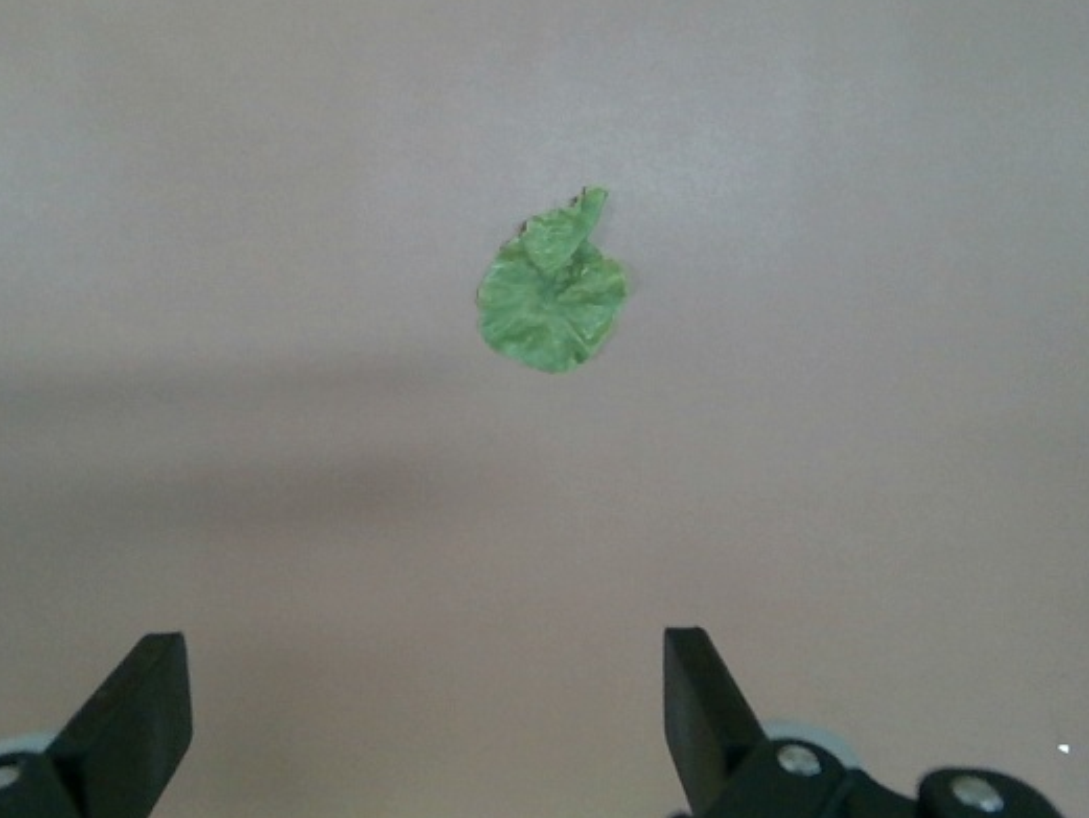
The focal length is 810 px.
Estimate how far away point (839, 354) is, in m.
0.624
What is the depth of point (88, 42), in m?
0.599
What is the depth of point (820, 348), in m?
0.624
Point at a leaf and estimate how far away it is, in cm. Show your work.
Location: (548, 296)
Opposite edges: (518, 361), (603, 191)
Span in pixels = √((603 - 518)² + (361 - 191)²) = 190 px
Real span ≈ 14.4 cm
Distance = focal length × real span / span in pixels = 810 × 14.4 / 190 = 61.4 cm
